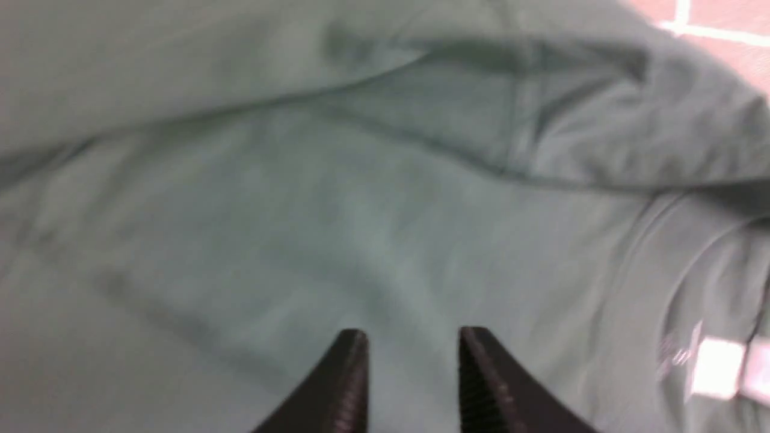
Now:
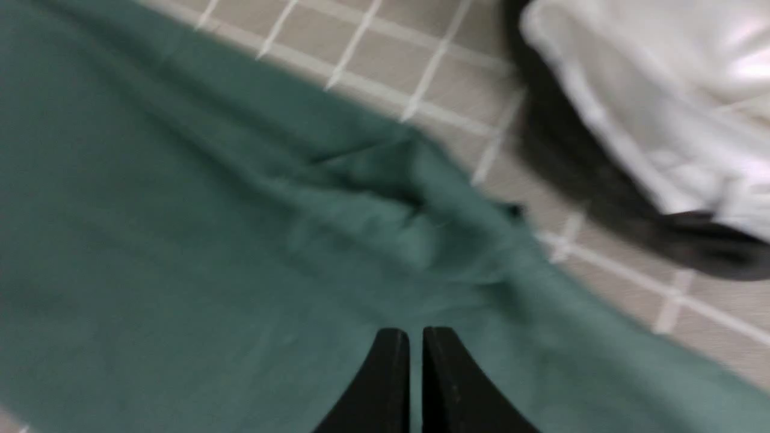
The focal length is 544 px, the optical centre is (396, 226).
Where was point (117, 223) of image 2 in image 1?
out of view
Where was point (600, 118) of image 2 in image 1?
out of view
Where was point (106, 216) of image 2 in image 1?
out of view
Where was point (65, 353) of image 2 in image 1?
out of view
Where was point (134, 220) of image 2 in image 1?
out of view
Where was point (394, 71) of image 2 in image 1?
out of view
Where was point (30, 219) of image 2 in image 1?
out of view
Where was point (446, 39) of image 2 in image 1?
out of view
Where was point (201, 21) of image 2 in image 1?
out of view
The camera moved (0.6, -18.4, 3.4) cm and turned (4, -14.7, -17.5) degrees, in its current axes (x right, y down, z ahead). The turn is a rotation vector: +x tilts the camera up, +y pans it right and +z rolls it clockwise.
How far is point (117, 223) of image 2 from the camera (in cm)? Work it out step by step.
Same point in image 1: out of view, so can't triangulate
Estimated depth ~ 30.5 cm
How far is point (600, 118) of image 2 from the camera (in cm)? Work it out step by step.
Same point in image 1: out of view, so can't triangulate
Estimated depth ~ 21.3 cm
